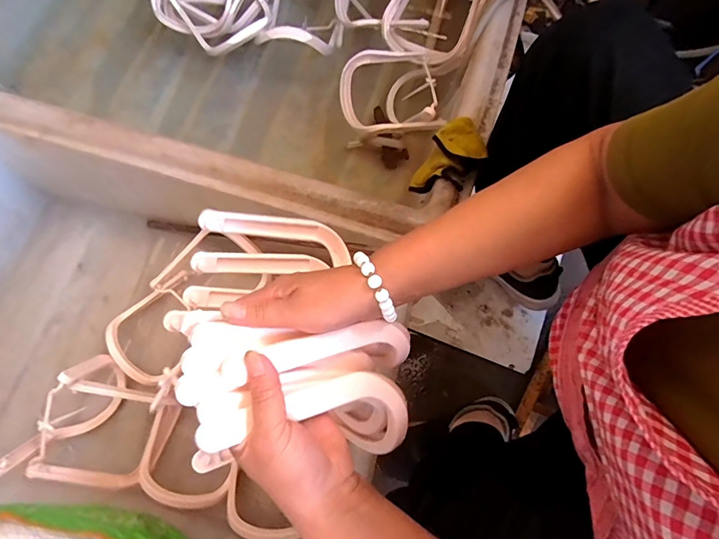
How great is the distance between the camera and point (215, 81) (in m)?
0.893

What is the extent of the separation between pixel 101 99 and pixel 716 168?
102.8 centimetres

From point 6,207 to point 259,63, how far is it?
1.976 ft

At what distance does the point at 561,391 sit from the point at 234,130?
0.786m

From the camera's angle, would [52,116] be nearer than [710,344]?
No

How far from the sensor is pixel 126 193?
2.531 ft

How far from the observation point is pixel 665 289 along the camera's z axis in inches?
8.13

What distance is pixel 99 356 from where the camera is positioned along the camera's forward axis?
717mm

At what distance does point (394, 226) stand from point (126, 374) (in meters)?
0.553

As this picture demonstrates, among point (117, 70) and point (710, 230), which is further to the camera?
point (117, 70)

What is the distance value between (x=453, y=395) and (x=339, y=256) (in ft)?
1.408

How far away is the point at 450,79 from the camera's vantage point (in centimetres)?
76.5

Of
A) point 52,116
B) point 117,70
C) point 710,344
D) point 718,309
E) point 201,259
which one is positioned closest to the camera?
point 718,309

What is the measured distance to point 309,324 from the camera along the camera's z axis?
1.008 ft

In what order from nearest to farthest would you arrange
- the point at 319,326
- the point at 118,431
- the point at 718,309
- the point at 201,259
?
the point at 718,309 < the point at 319,326 < the point at 201,259 < the point at 118,431

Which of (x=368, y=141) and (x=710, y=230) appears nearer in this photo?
(x=710, y=230)

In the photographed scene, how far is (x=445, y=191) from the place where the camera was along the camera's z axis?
60.4cm

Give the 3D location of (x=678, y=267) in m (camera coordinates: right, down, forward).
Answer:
(0.170, -0.001, 0.212)

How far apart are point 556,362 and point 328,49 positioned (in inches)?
29.04

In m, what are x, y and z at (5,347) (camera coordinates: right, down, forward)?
(-0.703, 0.155, 0.790)

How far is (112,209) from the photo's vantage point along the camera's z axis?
87.9 centimetres

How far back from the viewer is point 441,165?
60.8cm

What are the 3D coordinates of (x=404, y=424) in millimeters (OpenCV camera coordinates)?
(42, 143, 366)
